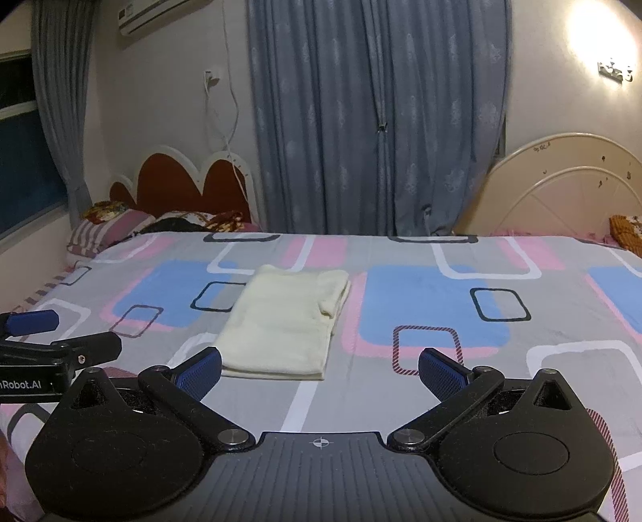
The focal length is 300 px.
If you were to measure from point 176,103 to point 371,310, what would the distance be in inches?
73.54

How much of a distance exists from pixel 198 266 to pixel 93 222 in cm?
141.0

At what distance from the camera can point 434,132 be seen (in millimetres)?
1243

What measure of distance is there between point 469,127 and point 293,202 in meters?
1.004

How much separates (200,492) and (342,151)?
5.136ft

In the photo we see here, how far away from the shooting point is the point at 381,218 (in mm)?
1551

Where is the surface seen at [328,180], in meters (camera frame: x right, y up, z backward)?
(0.036, 0.503, -1.507)

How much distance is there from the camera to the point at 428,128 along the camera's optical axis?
1243 mm

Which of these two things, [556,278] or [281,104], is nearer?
[556,278]

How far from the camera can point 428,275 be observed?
592mm

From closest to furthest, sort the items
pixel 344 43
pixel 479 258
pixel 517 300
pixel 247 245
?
1. pixel 517 300
2. pixel 479 258
3. pixel 247 245
4. pixel 344 43

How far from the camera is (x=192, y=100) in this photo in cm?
150.9

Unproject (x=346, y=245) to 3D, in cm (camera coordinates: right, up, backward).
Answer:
(6.2, 7.9, -74.5)

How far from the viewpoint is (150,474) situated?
39 mm

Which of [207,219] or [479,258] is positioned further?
[207,219]

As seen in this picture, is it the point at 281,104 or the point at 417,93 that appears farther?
the point at 281,104

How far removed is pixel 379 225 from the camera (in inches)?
61.88

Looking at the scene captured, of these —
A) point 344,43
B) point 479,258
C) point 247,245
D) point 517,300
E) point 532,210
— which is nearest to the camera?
point 517,300

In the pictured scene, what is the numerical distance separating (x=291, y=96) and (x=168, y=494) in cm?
160.9

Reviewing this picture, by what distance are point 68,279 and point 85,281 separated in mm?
94

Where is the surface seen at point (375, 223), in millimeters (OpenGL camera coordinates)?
(291, 294, -1592)

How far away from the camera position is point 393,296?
54.1 centimetres

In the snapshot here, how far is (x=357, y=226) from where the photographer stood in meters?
1.622
